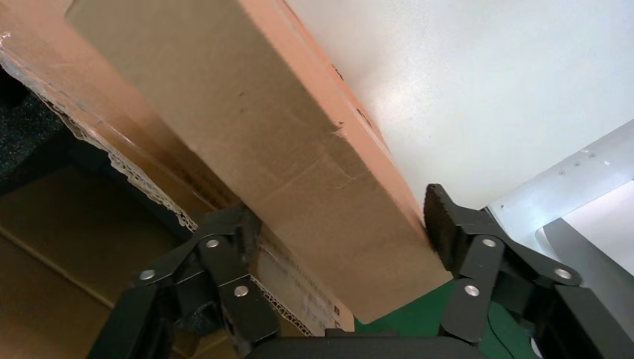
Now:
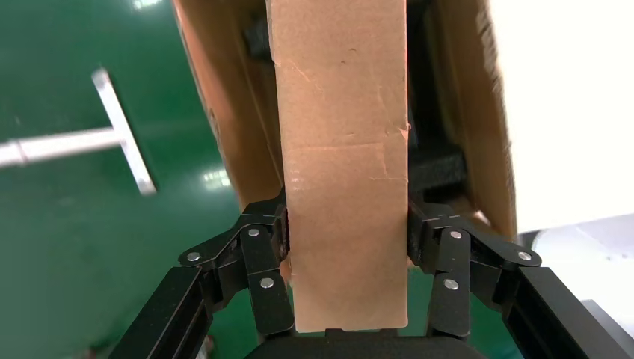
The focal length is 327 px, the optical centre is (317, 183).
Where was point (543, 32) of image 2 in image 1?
[326, 27]
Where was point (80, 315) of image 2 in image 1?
out of view
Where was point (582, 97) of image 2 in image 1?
[417, 81]
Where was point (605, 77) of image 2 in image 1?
[430, 49]
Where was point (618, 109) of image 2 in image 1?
[465, 78]
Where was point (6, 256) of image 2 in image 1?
out of view
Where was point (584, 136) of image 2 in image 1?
[442, 122]
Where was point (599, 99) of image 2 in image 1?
[437, 76]
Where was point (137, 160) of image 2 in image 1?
hidden
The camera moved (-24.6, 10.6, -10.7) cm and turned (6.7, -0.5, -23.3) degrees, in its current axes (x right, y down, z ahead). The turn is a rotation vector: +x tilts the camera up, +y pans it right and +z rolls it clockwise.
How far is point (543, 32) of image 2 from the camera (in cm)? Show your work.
In image 1: (326, 27)
Lens distortion: small
Corrected for the turn = (326, 27) rotated by (-6.7, 0.5, 23.3) degrees = (379, 86)
Disparity in x = 379 - 543 = -164 px
Pixels from centre = 379 - 317 = 62 px
Depth = (focal length · move right - pixels from centre · move ahead) / disparity = (327 · (-24.6) - 62 · (-10.7)) / (-164) = (-8044.2 - (-663.4)) / (-164) = -7380.8 / (-164) = 45.0 cm
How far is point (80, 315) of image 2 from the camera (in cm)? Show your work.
In image 1: out of view, so can't triangulate
Depth by eye ≈ 181.2 cm
